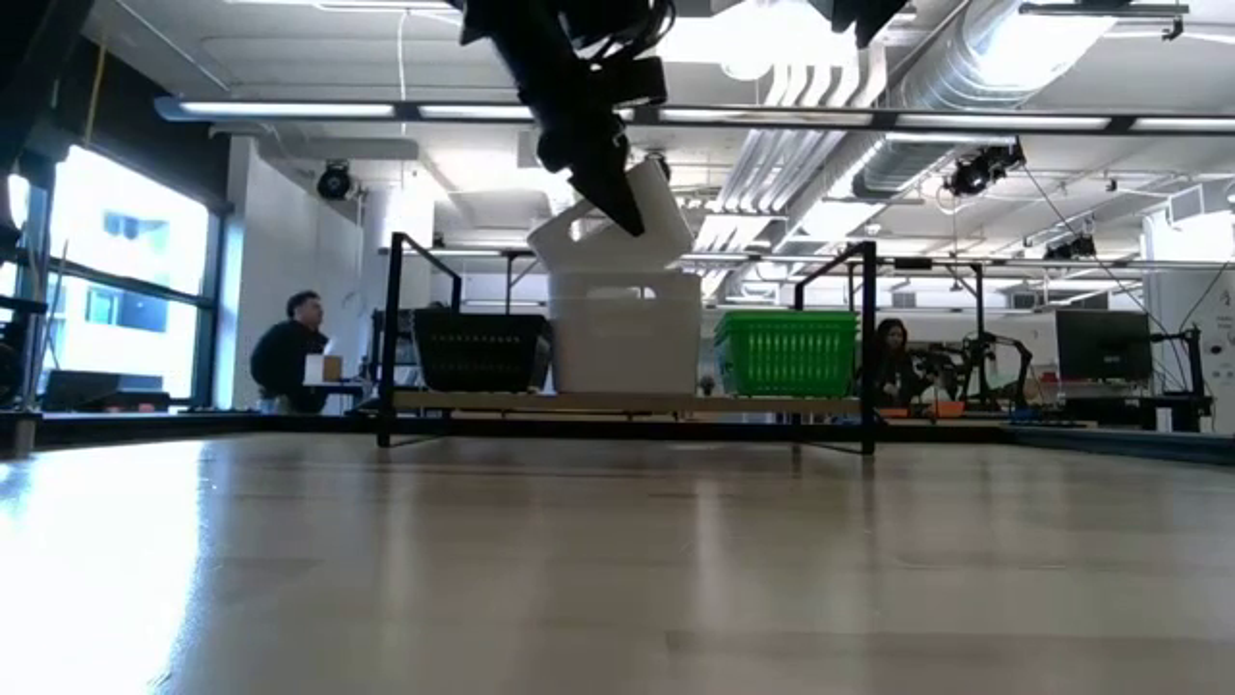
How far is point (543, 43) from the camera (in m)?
0.492
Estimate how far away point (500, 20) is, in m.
0.489
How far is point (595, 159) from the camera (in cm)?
50.3
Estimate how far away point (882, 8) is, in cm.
44.1
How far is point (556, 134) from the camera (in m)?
0.445
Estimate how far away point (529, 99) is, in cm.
50.5
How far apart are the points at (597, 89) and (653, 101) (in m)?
0.067
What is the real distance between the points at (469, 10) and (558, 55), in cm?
7.3
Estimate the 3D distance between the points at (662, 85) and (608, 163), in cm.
7.3
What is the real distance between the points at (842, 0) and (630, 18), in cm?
18.4
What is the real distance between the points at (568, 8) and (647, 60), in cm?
8.2
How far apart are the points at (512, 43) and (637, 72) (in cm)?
10.1
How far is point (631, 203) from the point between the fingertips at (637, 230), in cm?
2.6
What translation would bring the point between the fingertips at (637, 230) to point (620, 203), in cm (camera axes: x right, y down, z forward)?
-1.5, -2.0, -1.7
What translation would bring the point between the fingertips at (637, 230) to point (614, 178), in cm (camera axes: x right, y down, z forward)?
-2.0, -3.9, -2.4
